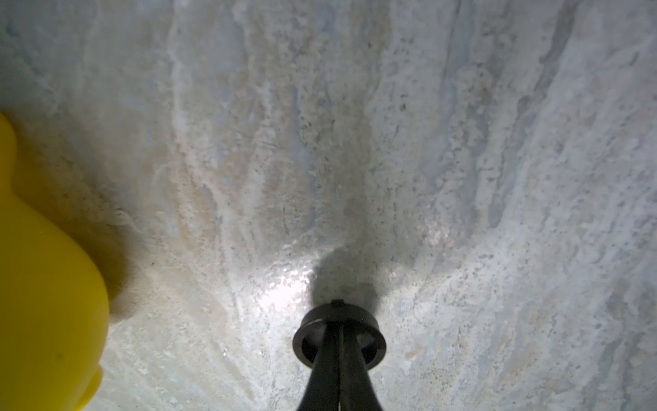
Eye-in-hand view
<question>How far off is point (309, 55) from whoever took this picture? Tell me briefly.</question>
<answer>About 7.7 cm from the camera.</answer>
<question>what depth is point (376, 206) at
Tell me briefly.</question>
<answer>Estimated at 9.1 cm.</answer>
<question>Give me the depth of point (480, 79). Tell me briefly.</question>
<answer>7.6 cm, roughly.</answer>
